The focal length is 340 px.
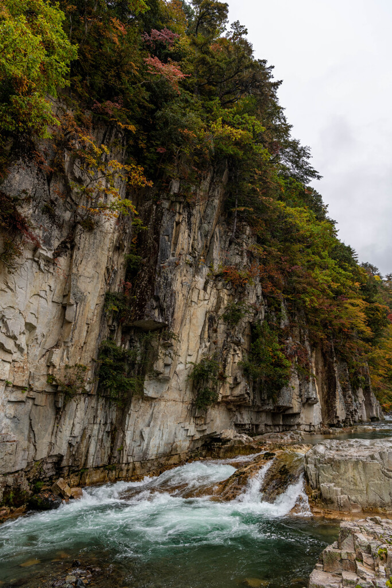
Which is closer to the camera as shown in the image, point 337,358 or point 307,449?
point 307,449

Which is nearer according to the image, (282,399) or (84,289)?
(84,289)

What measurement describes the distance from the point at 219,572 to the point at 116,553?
2173mm

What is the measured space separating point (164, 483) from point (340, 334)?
18.0 m

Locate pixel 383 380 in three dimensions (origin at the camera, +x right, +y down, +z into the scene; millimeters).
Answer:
(19509, 9006, 35625)

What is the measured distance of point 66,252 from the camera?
11.4 m

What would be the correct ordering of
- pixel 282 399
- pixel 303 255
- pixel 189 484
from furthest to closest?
pixel 303 255, pixel 282 399, pixel 189 484

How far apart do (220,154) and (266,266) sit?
6.48m

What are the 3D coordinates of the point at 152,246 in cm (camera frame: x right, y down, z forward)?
(-179, -199, 1417)

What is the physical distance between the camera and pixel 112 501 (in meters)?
10.1

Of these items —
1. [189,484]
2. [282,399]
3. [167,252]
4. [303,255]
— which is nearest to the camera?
[189,484]

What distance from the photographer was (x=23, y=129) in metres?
10.0

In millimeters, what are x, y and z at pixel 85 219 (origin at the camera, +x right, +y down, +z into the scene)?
(-3850, -2583, 11875)

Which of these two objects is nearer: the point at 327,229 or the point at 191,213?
the point at 191,213

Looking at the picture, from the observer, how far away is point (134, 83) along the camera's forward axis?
1495cm

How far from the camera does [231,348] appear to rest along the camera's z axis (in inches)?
615

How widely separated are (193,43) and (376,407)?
3188cm

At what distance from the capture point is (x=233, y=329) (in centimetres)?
1591

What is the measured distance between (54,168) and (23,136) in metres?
1.25

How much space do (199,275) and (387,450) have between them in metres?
9.33

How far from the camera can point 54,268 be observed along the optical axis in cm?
1100

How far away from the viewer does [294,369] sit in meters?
18.9

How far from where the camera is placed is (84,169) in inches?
481
